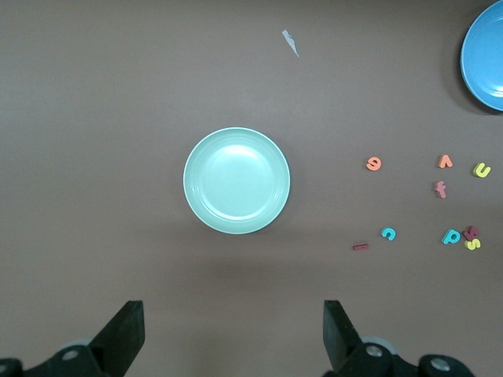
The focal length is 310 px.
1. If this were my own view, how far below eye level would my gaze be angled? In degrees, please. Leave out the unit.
84
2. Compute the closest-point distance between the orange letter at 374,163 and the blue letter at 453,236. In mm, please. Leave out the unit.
187
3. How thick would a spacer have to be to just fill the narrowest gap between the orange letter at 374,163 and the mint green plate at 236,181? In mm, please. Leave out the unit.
150
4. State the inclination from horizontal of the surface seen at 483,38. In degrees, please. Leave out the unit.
6
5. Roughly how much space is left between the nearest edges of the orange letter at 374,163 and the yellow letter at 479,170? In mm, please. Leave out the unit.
176
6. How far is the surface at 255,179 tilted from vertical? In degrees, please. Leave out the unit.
89
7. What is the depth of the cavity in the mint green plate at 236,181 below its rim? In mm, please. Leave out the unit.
17
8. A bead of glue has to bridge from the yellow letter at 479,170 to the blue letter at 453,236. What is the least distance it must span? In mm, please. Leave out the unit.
109
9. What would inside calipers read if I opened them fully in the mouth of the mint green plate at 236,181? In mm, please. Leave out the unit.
185
